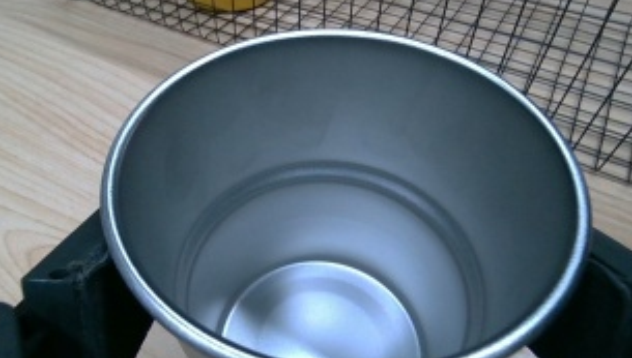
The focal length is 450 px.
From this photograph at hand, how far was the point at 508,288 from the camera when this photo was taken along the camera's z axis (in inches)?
3.26

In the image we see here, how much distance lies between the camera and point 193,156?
0.297ft

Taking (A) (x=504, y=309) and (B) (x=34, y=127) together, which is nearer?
(A) (x=504, y=309)

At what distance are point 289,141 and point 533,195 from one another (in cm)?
5.1

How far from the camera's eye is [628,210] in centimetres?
18.3

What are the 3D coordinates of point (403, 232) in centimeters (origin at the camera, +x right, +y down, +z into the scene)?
(2.2, 1.4, 11.4)

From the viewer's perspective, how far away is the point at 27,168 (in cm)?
19.0

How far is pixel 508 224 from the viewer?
87 mm

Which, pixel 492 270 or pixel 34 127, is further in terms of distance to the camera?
pixel 34 127

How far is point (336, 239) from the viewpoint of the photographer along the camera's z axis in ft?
0.413

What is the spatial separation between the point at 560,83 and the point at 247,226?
0.619 ft

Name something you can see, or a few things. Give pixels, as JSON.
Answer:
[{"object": "basket", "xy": [514, 40]}]

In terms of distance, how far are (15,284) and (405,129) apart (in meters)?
0.145

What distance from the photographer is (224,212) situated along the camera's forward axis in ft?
0.341

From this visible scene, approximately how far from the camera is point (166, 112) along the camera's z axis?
8.2 centimetres

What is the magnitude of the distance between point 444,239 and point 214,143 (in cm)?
5.5

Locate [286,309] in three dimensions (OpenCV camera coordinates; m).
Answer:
(-0.008, 0.036, 0.123)

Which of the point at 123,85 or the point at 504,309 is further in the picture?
the point at 123,85
